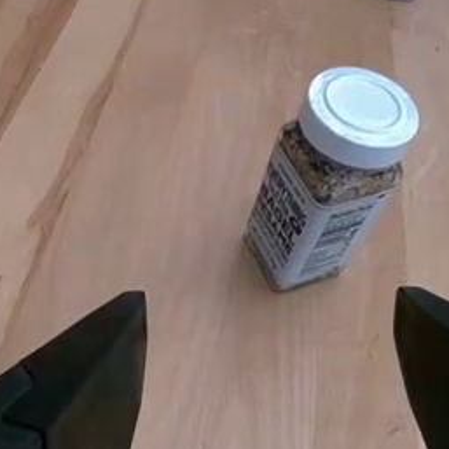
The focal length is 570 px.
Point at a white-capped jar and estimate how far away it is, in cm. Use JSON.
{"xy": [334, 172], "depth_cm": 22.0}
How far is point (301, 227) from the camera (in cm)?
24.3
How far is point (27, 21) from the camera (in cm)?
38.1
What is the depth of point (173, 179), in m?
0.318
